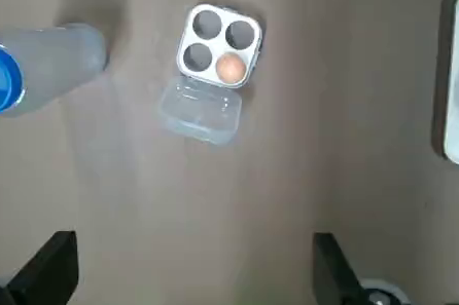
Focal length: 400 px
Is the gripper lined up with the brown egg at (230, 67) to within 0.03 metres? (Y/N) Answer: N
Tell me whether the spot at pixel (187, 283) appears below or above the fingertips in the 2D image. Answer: below
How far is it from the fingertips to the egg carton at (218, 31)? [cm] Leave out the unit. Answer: 43.5
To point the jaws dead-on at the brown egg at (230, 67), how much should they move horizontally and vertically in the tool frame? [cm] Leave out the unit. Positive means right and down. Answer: [1.6, -5.8]
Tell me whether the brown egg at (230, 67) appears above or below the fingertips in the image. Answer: above
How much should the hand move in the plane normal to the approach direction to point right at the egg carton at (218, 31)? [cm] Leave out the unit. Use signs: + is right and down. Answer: [0.1, -10.8]
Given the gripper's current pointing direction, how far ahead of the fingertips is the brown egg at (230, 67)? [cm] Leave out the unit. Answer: 39.3
